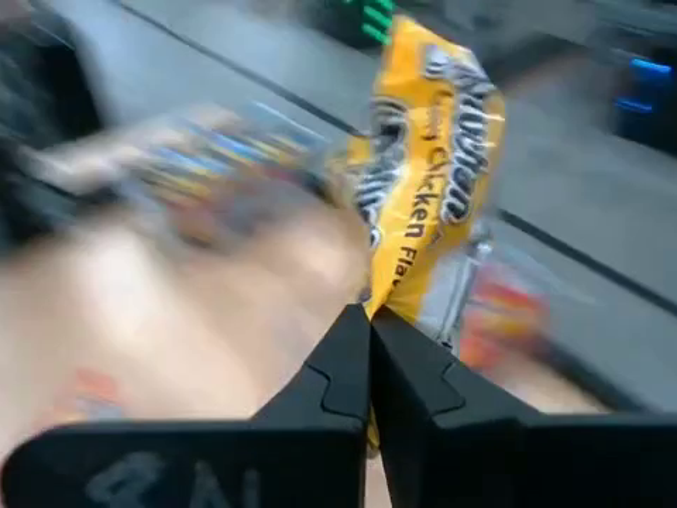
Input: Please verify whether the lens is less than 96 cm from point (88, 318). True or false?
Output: True.
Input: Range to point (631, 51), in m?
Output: 2.102
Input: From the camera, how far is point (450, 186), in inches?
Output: 4.0
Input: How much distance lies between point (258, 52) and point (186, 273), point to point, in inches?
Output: 118.6
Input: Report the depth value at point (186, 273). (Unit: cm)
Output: 56.2
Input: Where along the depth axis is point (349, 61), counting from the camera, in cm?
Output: 312.8
